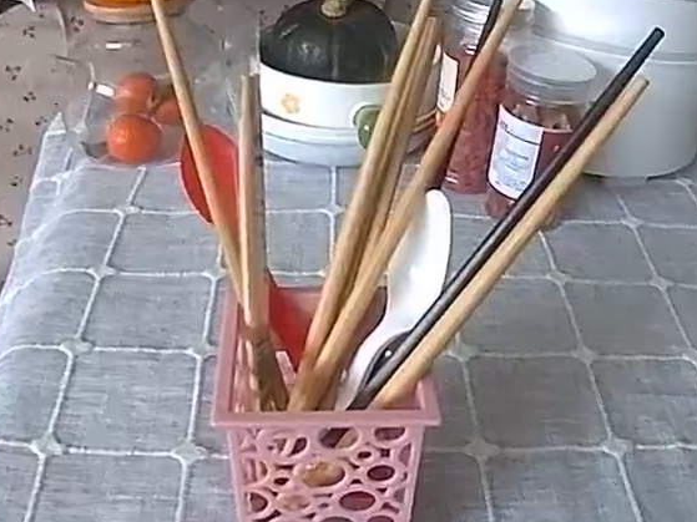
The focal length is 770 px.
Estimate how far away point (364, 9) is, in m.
0.549
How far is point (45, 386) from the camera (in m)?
0.384
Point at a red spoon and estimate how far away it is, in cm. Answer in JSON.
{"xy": [291, 328], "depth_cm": 30.4}
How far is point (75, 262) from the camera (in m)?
0.462
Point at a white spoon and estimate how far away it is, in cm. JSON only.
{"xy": [415, 272], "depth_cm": 28.0}
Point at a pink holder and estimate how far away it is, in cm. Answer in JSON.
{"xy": [318, 508], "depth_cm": 28.9}
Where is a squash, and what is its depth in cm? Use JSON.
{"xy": [339, 35], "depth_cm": 53.1}
